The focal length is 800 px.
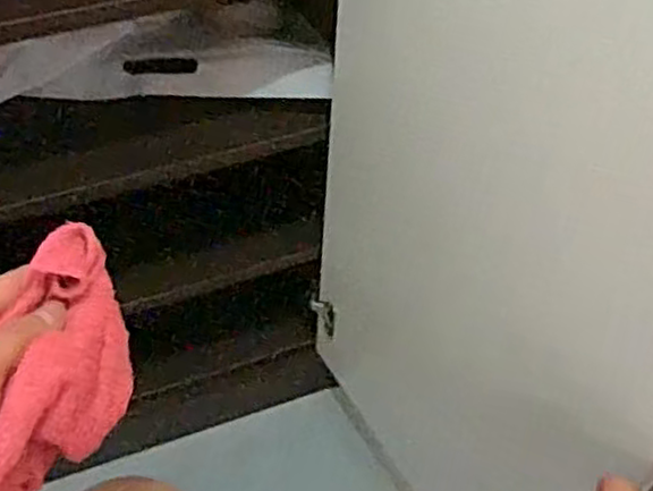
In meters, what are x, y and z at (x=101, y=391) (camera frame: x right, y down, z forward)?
(-0.111, 0.072, 0.388)

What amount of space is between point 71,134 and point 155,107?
9.4cm

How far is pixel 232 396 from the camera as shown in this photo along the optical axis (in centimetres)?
110.5

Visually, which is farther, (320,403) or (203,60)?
(320,403)

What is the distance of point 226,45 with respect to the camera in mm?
815

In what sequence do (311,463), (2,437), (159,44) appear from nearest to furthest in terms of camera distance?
(2,437) < (159,44) < (311,463)

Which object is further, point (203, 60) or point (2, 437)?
point (203, 60)

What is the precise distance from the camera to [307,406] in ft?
3.695

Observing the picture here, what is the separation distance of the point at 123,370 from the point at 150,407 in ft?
2.203

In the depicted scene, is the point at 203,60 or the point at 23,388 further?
the point at 203,60

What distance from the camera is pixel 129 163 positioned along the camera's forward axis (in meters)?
0.857

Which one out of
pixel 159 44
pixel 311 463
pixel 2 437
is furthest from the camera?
pixel 311 463

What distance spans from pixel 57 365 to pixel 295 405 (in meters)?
0.789

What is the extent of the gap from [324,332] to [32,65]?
0.477 meters

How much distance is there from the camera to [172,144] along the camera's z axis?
854mm

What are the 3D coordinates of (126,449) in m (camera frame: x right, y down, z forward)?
(-0.262, 0.267, 1.032)

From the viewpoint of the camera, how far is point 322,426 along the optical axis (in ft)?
3.610

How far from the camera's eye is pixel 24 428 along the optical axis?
35.3 centimetres

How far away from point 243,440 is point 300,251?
288mm

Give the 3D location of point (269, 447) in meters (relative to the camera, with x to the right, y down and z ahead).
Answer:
(-0.078, 0.273, 1.076)

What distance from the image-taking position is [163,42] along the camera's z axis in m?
0.814

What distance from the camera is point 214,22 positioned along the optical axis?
32.07 inches

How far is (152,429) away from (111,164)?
0.388 meters
